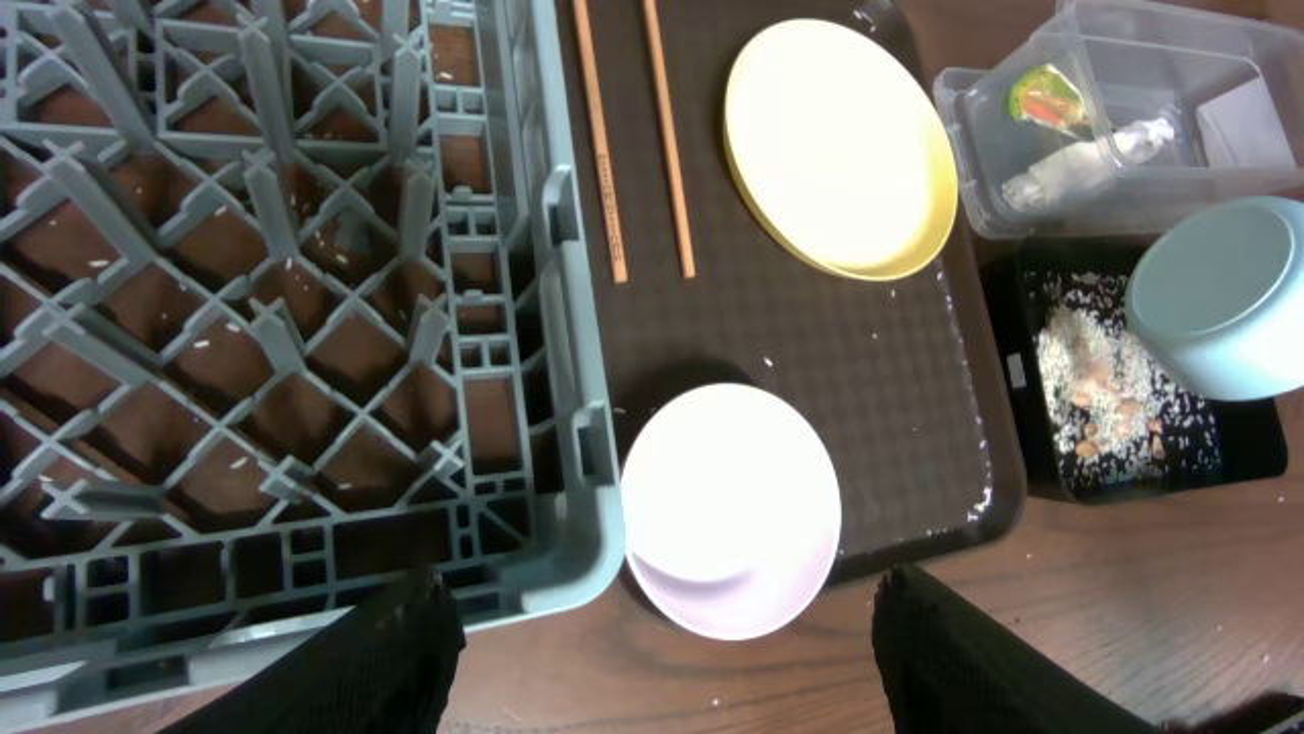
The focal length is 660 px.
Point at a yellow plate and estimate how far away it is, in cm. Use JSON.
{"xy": [840, 155], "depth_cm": 44.3}
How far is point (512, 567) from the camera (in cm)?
28.3
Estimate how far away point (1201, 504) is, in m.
0.535
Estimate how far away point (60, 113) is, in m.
0.277
